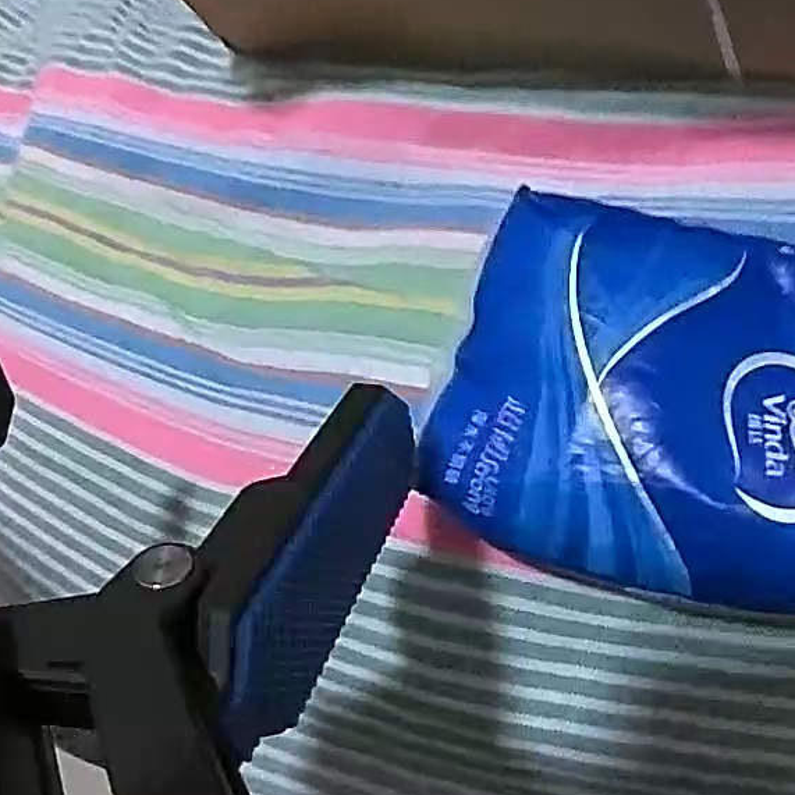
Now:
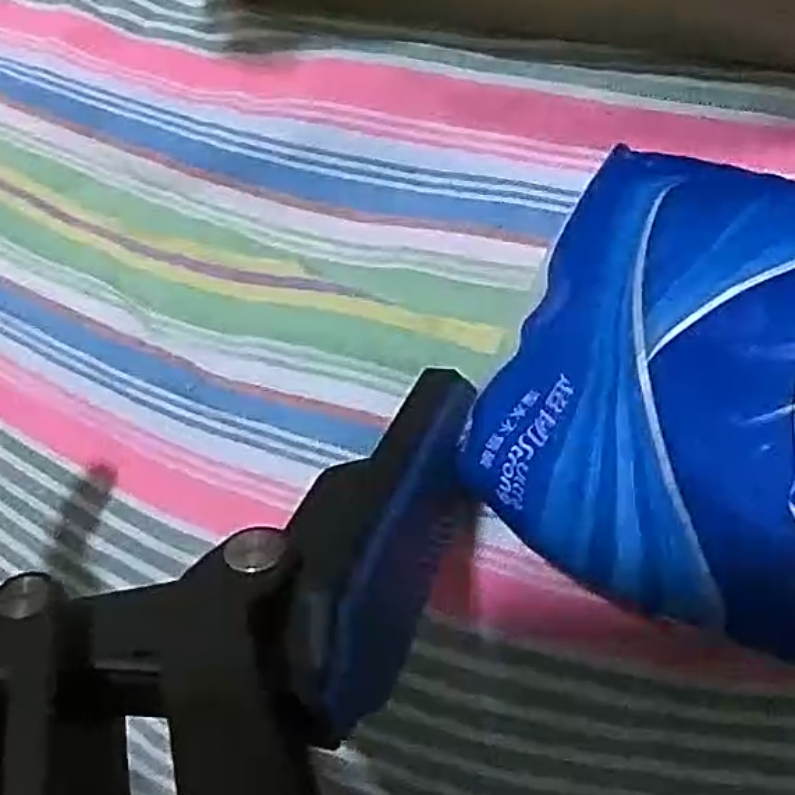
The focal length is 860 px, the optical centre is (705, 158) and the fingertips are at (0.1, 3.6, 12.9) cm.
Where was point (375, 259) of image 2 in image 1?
[368, 258]
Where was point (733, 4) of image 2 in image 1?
[644, 30]
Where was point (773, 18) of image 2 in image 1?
[679, 37]
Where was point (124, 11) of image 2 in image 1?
[163, 73]
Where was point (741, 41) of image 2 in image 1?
[660, 57]
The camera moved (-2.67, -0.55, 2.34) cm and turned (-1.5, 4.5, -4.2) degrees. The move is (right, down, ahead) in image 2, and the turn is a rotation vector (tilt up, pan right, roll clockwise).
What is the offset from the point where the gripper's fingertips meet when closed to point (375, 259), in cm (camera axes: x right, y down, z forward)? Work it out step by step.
In image 1: (368, 258)
Lens distortion: large, but it mostly cancels out here
Corrected for the turn = (368, 258) rotated by (1.5, -4.5, 4.2) degrees = (283, 210)
Shift in x = 283 - 375 = -92 px
Pixels from centre = 283 - 705 = -422 px
Depth = (focal length * move right - pixels from centre * move ahead) / shift = (860 * (-2.67) - (-422) * 2.34) / (-92) = (-2296.2 - (-987.48)) / (-92) = -1308.72 / (-92) = 14.2 cm
Right of the camera ~ -5.8 cm
Down from the camera ~ 1.8 cm
Offset = (right, down, depth) - fingertips = (-5.8, 1.8, 14.2) - (0.1, 3.6, 12.9) = (-5.9, -1.8, 1.3) cm
Between the fingers? no
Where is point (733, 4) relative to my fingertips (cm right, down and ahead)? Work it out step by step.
In image 1: (644, 30)
Lens distortion: small
Corrected for the turn = (644, 30) rotated by (1.5, -4.5, 4.2) degrees = (586, -1)
Shift in x = 586 - 733 = -147 px
Pixels from centre = 586 - 705 = -119 px
Depth = (focal length * move right - pixels from centre * move ahead) / shift = (860 * (-2.67) - (-119) * 2.34) / (-147) = (-2296.2 - (-278.46)) / (-147) = -2017.74 / (-147) = 13.7 cm
Right of the camera = (x - centre x) * depth / focal length = (733 - 705) * 13.7 / 860 = 0.4 cm
Down from the camera = (y - centre y) * depth / focal length = (4 - 158) * 13.7 / 860 = -2.5 cm
Offset = (right, down, depth) - fingertips = (0.4, -2.5, 13.7) - (0.1, 3.6, 12.9) = (0.3, -6.1, 0.8) cm
Between the fingers? no
